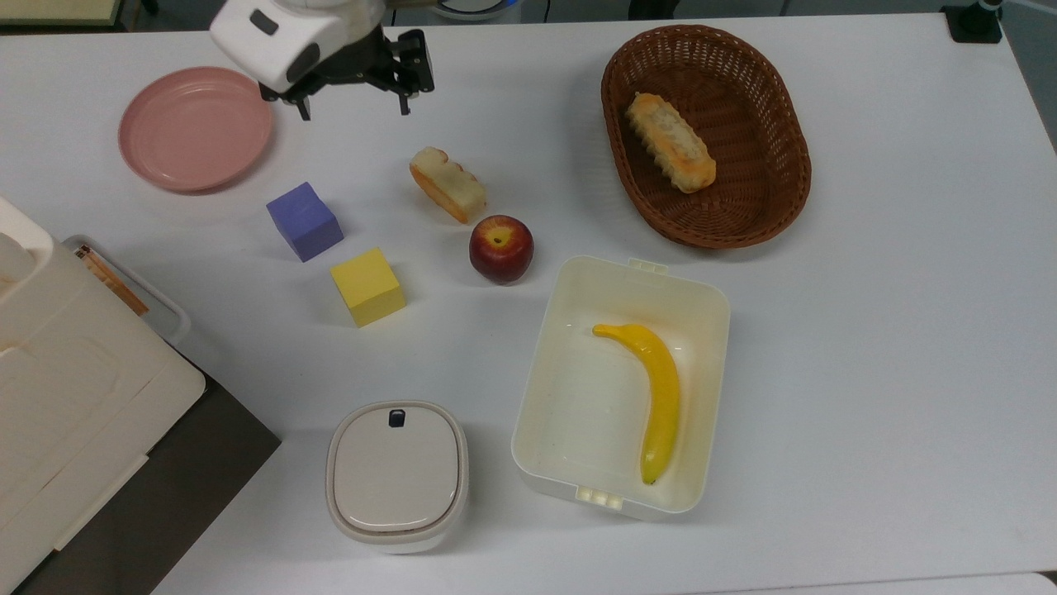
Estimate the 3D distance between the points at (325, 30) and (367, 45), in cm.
6.5
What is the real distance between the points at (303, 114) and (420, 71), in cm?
13.0
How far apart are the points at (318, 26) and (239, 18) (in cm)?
5.5
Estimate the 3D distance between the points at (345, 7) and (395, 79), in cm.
15.7
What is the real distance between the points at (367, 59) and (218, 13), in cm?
11.6
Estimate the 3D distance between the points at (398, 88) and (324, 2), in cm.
17.7
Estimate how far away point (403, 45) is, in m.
0.622
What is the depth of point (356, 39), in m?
0.538
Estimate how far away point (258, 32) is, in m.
0.502
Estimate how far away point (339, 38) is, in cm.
52.3
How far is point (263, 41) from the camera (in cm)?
50.2
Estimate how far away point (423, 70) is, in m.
0.641
